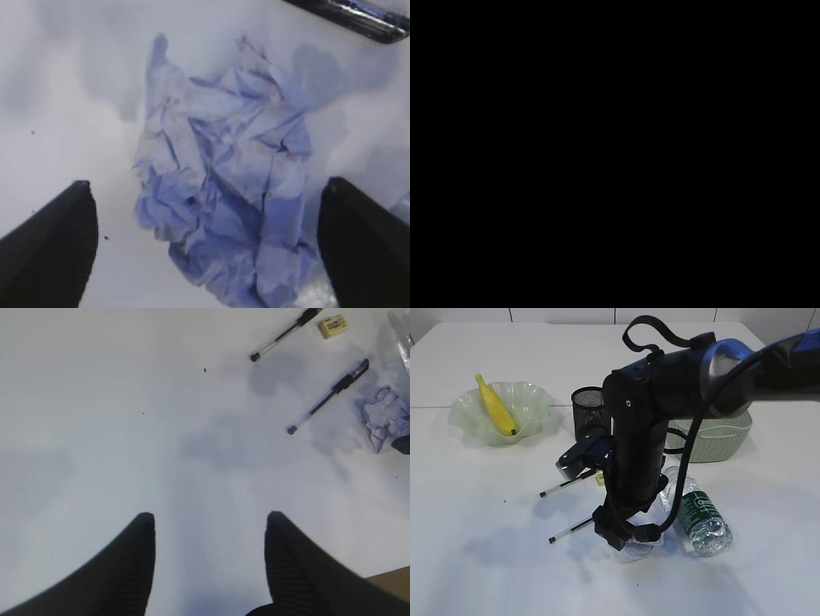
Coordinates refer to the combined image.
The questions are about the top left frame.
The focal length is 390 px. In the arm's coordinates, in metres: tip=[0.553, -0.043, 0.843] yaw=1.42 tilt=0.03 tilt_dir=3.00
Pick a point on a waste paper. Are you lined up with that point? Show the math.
Waste paper: pixel (225, 187)
Where the gripper would land: (206, 189)
Gap right in the image ≈ 0.007 m
Gap up in the image ≈ -0.004 m
Image right, in the arm's axes = (cos(yaw), sin(yaw)) = (cos(1.42), sin(1.42)) = (0.150, 0.989)
Image up, in the arm's axes = (-sin(yaw), cos(yaw)) = (-0.989, 0.150)
Move = gap right * image right + gap up * image up = 0.007 * (0.150, 0.989) + (-0.004) * (-0.989, 0.150) = (0.005, 0.006) m
New position = tip + move = (0.553, -0.043) + (0.005, 0.006) = (0.558, -0.037) m
Length of the move = sqrt(0.005^2 + 0.006^2) = 0.008 m
Lined up (within 0.02 m)? 0.008 < 0.02, so yes
